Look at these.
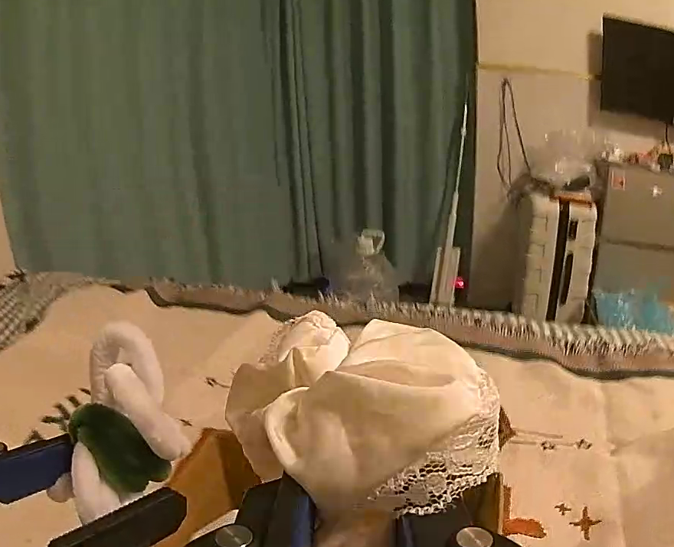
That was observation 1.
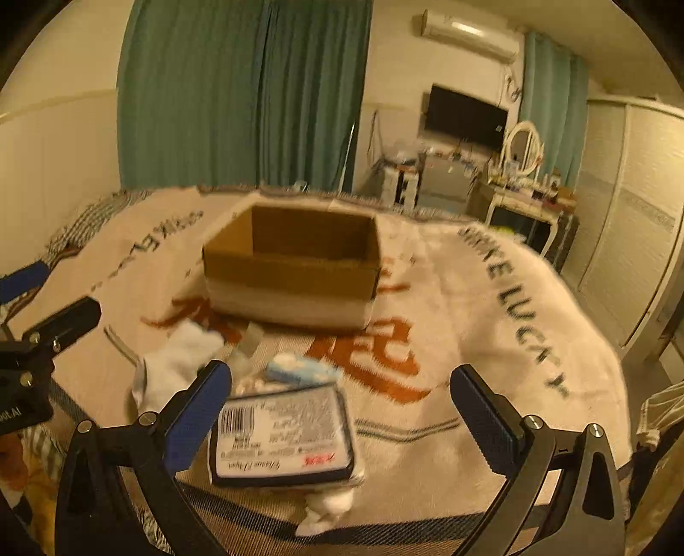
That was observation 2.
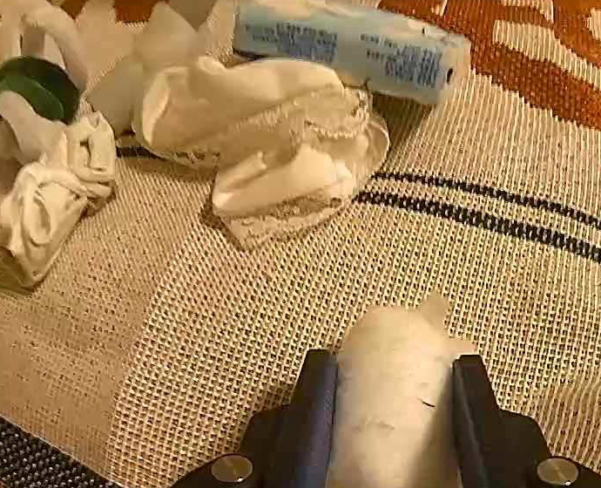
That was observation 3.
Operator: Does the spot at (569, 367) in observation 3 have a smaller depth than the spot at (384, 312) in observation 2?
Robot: yes
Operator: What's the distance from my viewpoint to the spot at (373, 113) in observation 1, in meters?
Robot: roughly 2.14 metres
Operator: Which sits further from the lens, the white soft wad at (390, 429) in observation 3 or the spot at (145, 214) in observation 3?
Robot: the spot at (145, 214) in observation 3
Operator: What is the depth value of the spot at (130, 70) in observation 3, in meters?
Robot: roughly 0.19 metres
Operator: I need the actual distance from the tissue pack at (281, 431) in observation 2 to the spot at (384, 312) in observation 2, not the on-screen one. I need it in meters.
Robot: roughly 0.25 metres
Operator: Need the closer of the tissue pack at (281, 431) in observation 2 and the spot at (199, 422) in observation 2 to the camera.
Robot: the spot at (199, 422) in observation 2
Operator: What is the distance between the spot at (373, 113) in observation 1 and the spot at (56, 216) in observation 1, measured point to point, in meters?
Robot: roughly 1.51 metres
